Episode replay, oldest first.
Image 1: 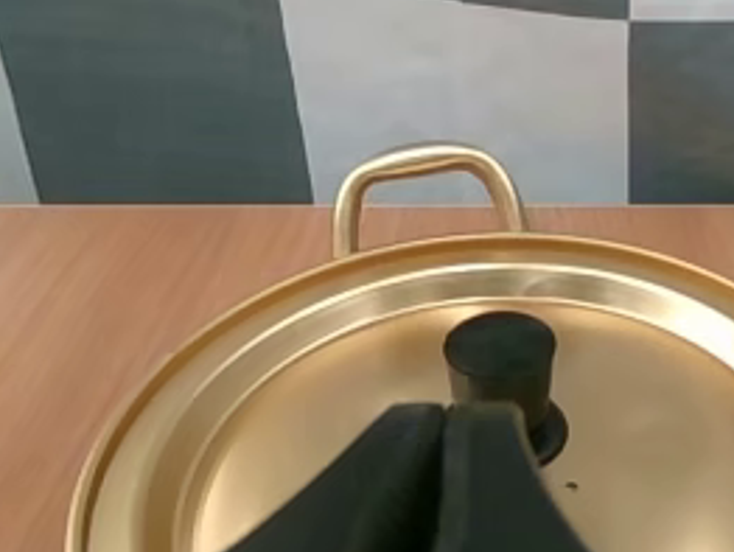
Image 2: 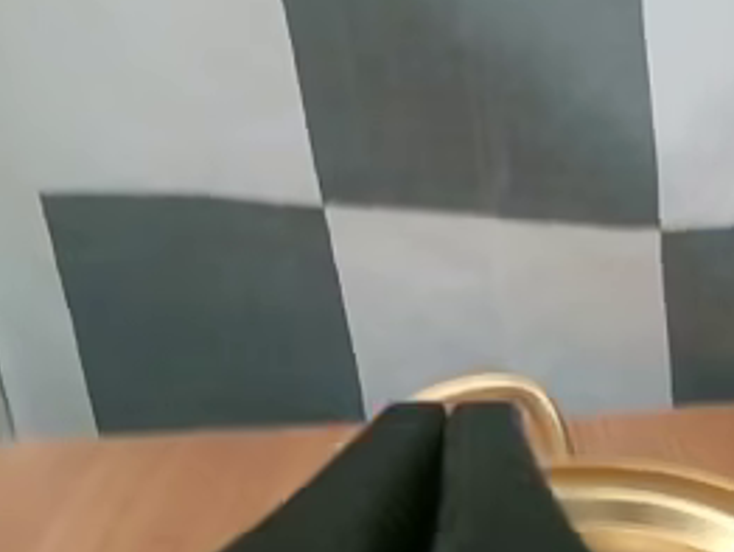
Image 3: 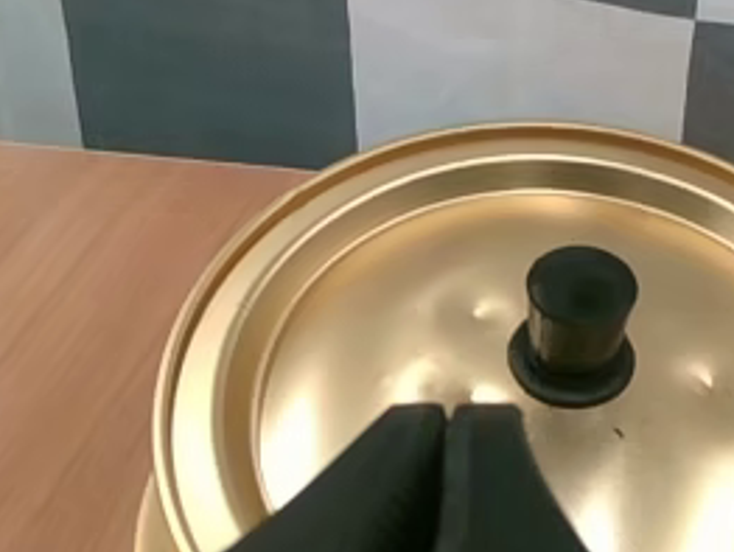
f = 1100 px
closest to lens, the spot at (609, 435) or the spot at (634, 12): the spot at (609, 435)
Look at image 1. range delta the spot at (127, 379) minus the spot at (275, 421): 4.4 inches
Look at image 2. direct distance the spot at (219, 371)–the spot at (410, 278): 4.9 inches
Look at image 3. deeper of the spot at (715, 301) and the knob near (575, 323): the spot at (715, 301)
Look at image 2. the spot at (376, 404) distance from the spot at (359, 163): 5.0 inches
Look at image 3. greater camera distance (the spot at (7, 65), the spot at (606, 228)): the spot at (7, 65)
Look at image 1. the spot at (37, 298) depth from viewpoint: 17.3 inches
